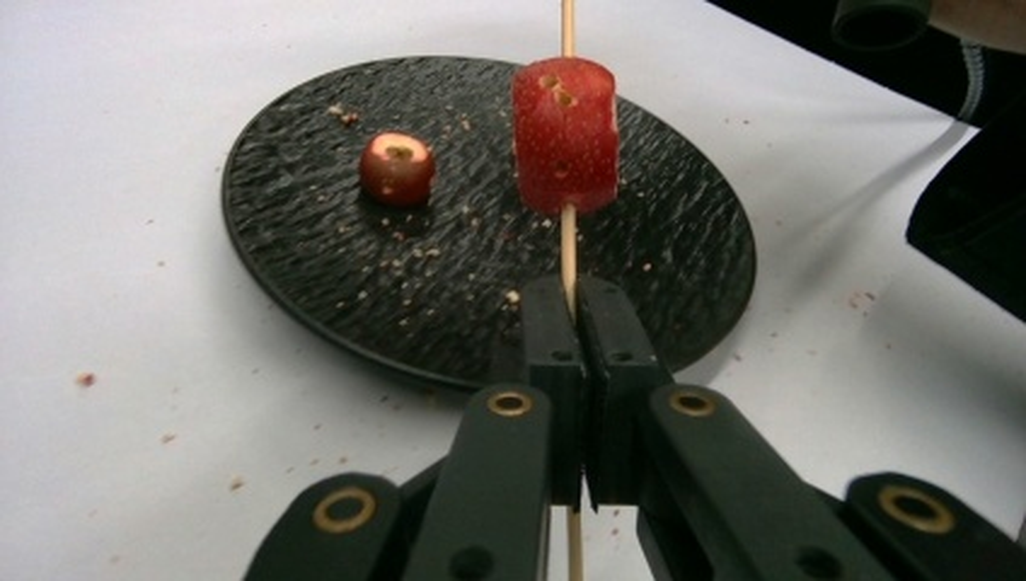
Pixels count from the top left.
How wide does the red-skinned fruit chunk near (398, 160) measure?

Approximately 2.9 centimetres.

distance camera the red-skinned fruit chunk near (398, 160)

Approximately 20.0 centimetres.

I'm wondering how far the red-skinned fruit chunk near (398, 160) is from the black plate near (398, 279).

Approximately 5.0 centimetres.

